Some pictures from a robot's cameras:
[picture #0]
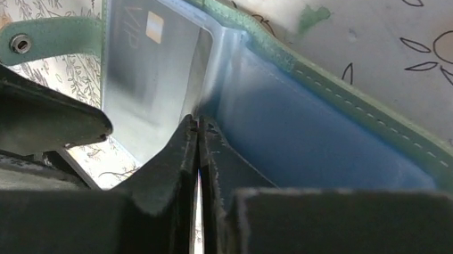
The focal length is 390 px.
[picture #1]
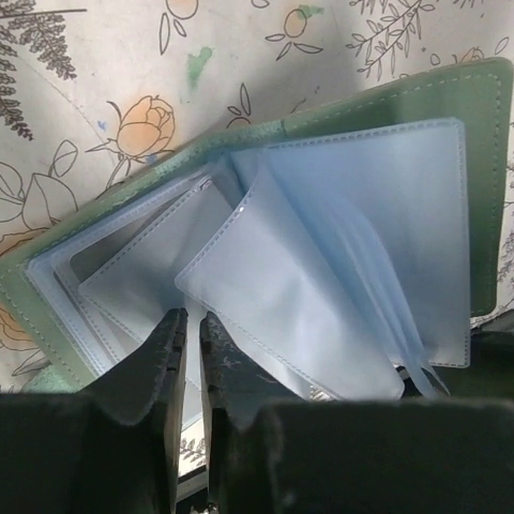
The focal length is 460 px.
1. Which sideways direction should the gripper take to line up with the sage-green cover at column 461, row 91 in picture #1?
right
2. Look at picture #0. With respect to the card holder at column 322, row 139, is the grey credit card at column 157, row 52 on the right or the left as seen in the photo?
left
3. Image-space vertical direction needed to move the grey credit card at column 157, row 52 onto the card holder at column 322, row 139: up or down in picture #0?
down
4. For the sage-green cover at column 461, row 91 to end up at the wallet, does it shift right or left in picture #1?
left
